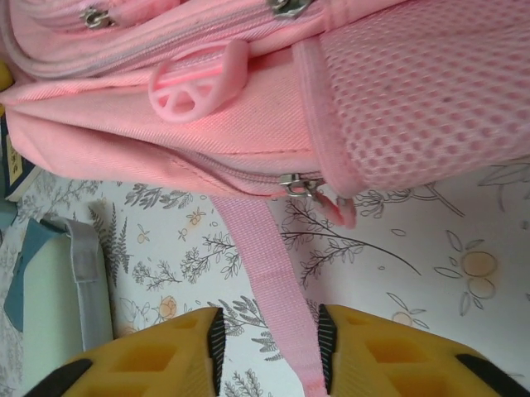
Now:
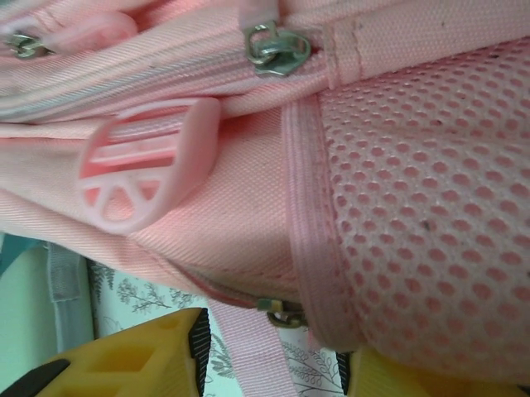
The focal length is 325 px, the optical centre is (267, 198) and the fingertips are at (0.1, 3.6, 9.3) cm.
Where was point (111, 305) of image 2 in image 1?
[127, 286]
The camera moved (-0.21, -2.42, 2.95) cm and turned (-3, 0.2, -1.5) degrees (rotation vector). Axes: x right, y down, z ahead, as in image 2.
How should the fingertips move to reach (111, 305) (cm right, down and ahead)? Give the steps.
In image 1: (127, 286)
Lens distortion: small
With the camera's turn undone = (127, 286) rotated by (3, -0.2, 1.5) degrees = (125, 264)
Parallax in y = 264 - 305 = -41 px
Pixels from centre = 264 - 198 = 66 px
Depth = (focal length × move down - pixels from centre × move ahead) / parallax = (325 × (-2.42) - 66 × 2.95) / (-41) = (-786.5 - 194.7) / (-41) = -981.2 / (-41) = 23.9 cm
Right of the camera ≈ -11.6 cm
Down from the camera ≈ 8.0 cm
Offset = (right, down, depth) - fingertips = (-11.6, 8.0, 23.9) - (0.1, 3.6, 9.3) = (-11.7, 4.4, 14.6) cm
Between the fingers? no
